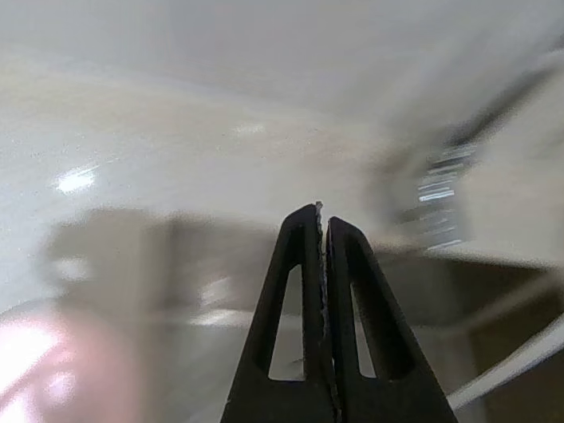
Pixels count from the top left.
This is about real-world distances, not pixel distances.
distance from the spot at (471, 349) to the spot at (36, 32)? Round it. about 26in
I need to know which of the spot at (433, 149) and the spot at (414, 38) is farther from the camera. the spot at (433, 149)
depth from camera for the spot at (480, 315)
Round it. about 27in
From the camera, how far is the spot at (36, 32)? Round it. about 17in
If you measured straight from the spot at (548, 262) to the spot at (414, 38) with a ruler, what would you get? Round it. about 14in
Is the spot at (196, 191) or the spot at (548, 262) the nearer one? the spot at (196, 191)
